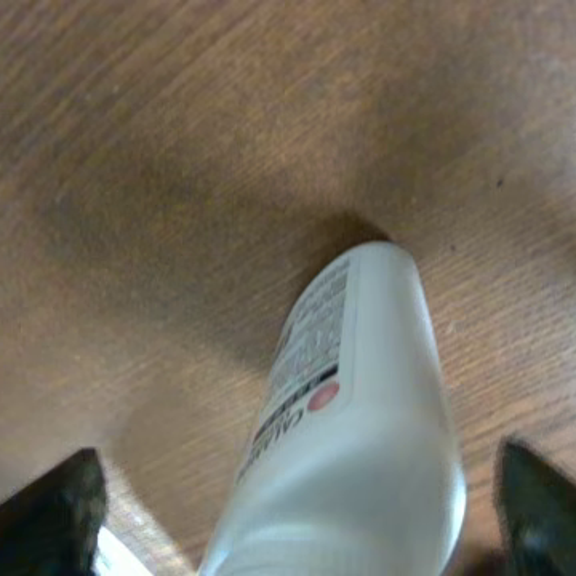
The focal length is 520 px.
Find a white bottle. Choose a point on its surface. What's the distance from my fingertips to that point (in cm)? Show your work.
Where the fingertips would meet: pixel (279, 477), depth: about 9.5 cm
White bottle: pixel (346, 504), depth: about 6.9 cm
Forward = object depth - fingertip depth = 6.9 - 9.5 = -2.6 cm
Right of the fingertips: about 0.9 cm
Down from the fingertips: about -0.6 cm
Straight-line distance = sqrt(forward^2 + right^2 + down^2) = sqrt((-2.6)^2 + 0.9^2 + (-0.6)^2) = 2.8 cm
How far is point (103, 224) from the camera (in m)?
0.166
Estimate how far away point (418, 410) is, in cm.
8.0
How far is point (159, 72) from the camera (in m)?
0.146
